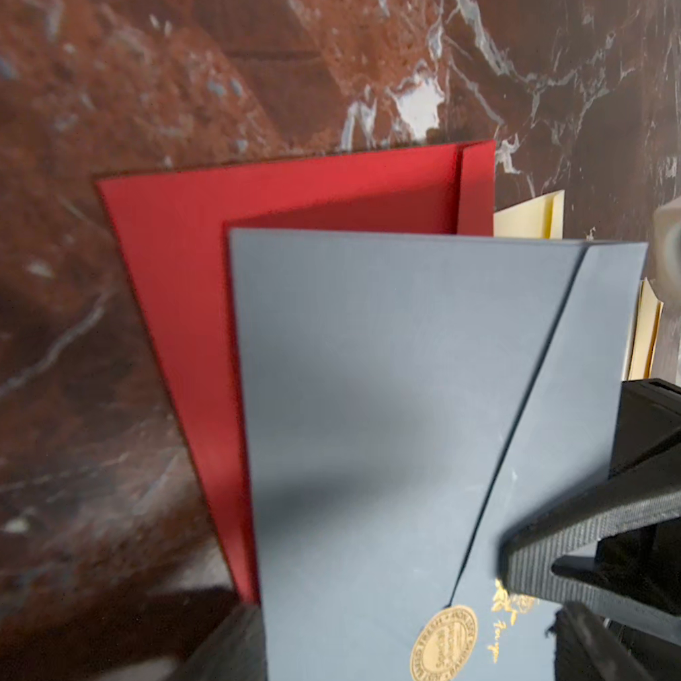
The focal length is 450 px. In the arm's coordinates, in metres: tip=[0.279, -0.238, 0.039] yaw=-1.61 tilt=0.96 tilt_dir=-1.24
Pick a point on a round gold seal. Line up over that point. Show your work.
Round gold seal: pixel (442, 645)
Going straight down, the gripper lands at: (333, 584)
Error right in the picture ≈ 0.032 m
Error up in the picture ≈ -0.033 m
Picture right, in the arm's axes = (cos(yaw), sin(yaw)) = (cos(-1.61), sin(-1.61)) = (-0.039, -0.999)
Picture up, in the arm's axes = (-sin(yaw), cos(yaw)) = (0.999, -0.039)
Move = error right * picture right + error up * picture up = 0.032 * (-0.039, -0.999) + (-0.033) * (0.999, -0.039) = (-0.034, -0.031) m
New position = tip + move = (0.279, -0.238) + (-0.034, -0.031) = (0.245, -0.269) m
Length of the move = sqrt((-0.034)^2 + (-0.031)^2) = 0.046 m
Lined up before moving (within 0.02 m)? 0.046 >= 0.02, so no
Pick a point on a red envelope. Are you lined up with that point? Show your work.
Red envelope: pixel (185, 283)
Going straight down, the gripper lands at: (333, 584)
Error right in the picture ≈ -0.029 m
Error up in the picture ≈ 0.066 m
Picture right, in the arm's axes = (cos(yaw), sin(yaw)) = (cos(-1.61), sin(-1.61)) = (-0.039, -0.999)
Picture up, in the arm's axes = (-sin(yaw), cos(yaw)) = (0.999, -0.039)
Move = error right * picture right + error up * picture up = -0.029 * (-0.039, -0.999) + 0.066 * (0.999, -0.039) = (0.067, 0.026) m
New position = tip + move = (0.279, -0.238) + (0.067, 0.026) = (0.346, -0.212) m
Length of the move = sqrt(0.067^2 + 0.026^2) = 0.072 m
Lined up (within 0.02 m)? 0.072 >= 0.02, so no
